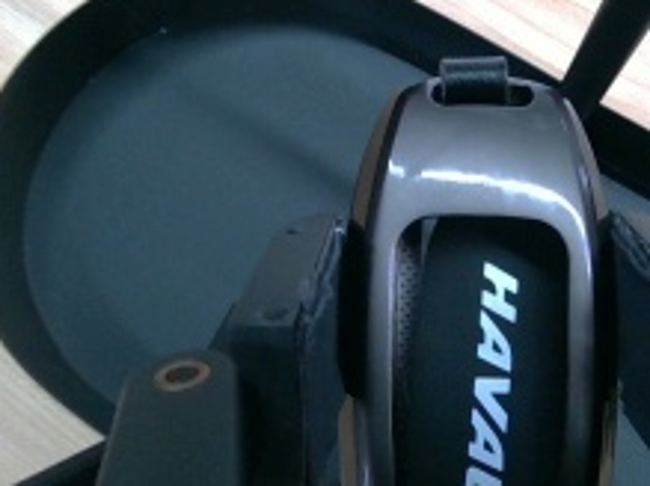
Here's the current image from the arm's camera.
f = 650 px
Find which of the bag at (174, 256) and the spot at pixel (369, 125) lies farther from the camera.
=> I can't find the bag in this picture.
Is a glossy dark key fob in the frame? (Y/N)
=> Y
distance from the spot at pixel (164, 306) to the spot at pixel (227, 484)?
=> ~0.165m
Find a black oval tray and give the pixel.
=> (164, 167)
